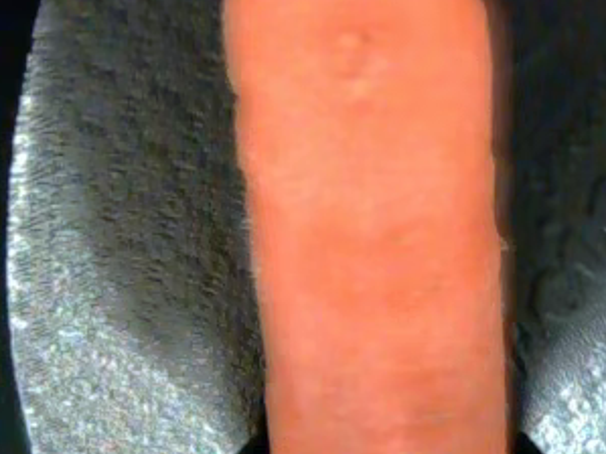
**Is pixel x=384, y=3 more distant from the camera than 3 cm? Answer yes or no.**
yes

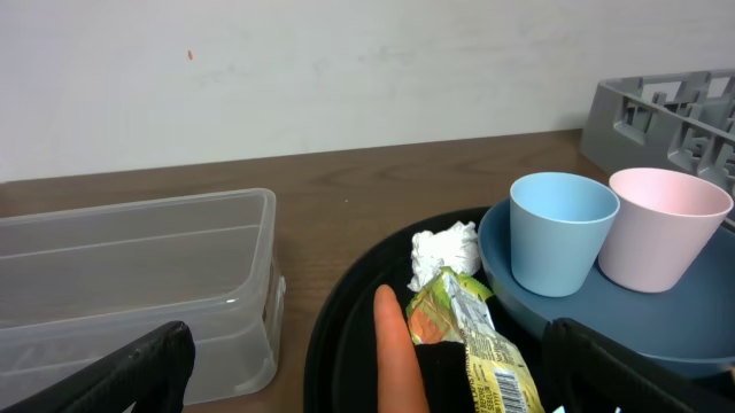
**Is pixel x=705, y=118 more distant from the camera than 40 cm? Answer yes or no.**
yes

